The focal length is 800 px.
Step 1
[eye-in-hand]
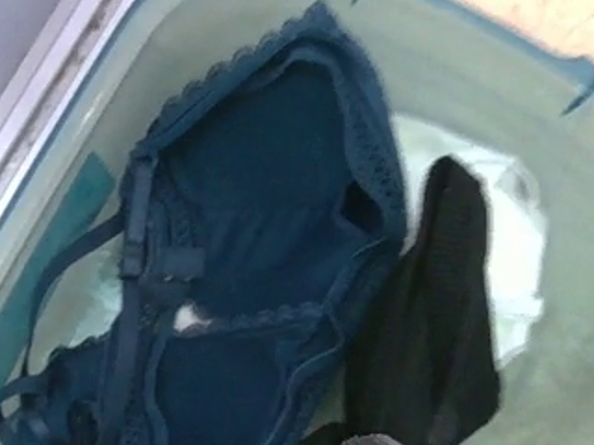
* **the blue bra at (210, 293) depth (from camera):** 35.3 cm
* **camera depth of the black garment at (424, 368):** 27.6 cm
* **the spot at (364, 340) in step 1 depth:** 28.9 cm
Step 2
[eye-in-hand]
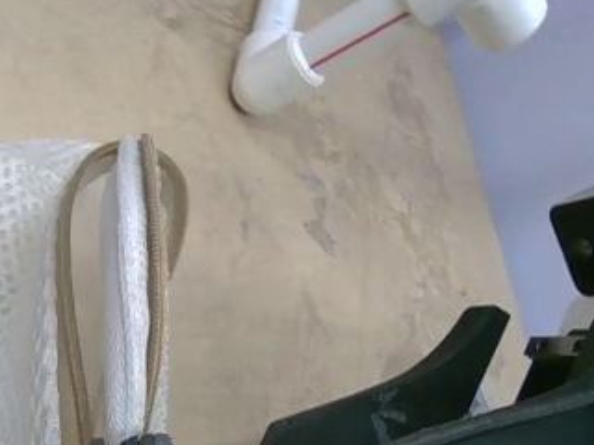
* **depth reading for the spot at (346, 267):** 52.0 cm
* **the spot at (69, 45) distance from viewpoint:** 36.6 cm
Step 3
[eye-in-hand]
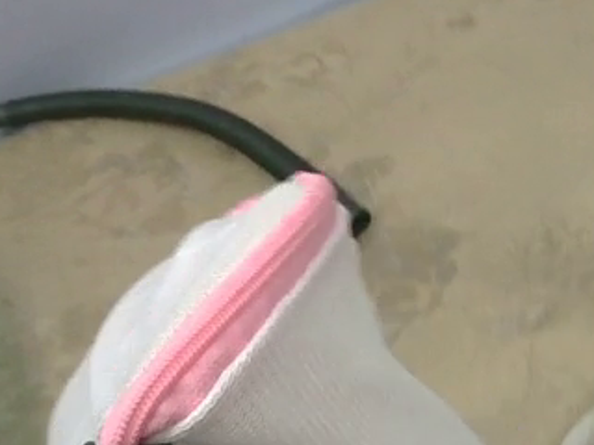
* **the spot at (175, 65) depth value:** 74.5 cm
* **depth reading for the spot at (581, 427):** 47.9 cm
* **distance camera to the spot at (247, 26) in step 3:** 75.4 cm
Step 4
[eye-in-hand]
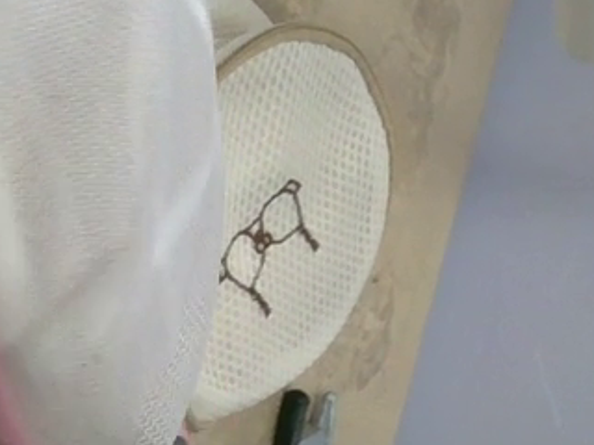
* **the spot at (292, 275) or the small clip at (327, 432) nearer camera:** the spot at (292, 275)
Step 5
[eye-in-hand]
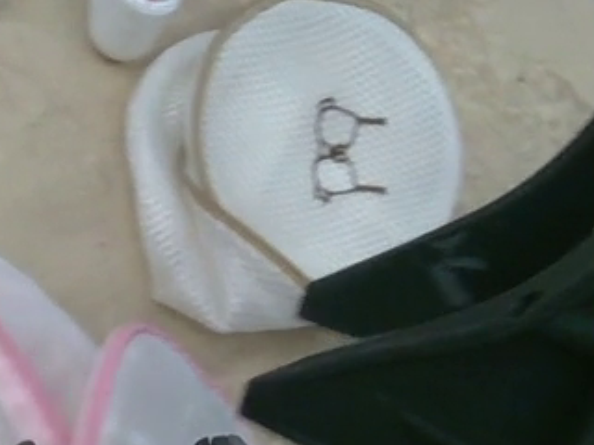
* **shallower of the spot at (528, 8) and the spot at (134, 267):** the spot at (134, 267)
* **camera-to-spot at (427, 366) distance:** 19.4 cm
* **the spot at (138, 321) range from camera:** 35.4 cm
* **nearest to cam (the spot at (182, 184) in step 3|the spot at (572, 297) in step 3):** the spot at (572, 297) in step 3
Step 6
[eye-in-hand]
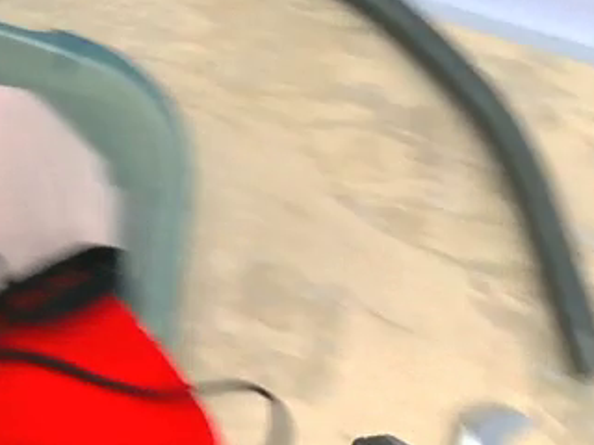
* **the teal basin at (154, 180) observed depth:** 41.2 cm
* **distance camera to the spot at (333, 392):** 48.1 cm
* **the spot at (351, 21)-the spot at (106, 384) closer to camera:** the spot at (106, 384)
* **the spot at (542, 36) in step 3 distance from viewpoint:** 67.6 cm
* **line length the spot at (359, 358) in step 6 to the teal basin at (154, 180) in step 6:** 17.4 cm
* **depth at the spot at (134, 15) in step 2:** 42.1 cm
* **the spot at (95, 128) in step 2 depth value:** 36.0 cm
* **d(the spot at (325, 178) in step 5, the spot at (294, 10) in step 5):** 8.8 cm
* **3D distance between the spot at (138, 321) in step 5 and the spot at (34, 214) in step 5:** 6.7 cm
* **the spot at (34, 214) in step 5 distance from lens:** 34.6 cm
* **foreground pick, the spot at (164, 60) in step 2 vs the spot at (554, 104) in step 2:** the spot at (164, 60) in step 2
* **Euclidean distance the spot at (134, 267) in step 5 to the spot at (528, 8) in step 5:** 38.5 cm
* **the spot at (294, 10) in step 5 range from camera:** 42.8 cm
